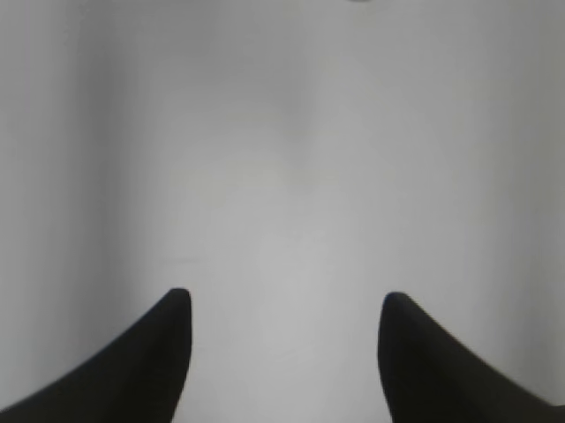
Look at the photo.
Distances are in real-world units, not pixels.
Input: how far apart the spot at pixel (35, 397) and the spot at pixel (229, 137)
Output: 26.1 cm
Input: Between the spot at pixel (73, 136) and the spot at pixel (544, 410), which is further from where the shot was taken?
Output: The spot at pixel (73, 136)
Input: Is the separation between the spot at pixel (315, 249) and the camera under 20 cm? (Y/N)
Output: N
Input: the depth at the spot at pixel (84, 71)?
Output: 30.8 cm
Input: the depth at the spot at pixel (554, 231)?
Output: 34.4 cm
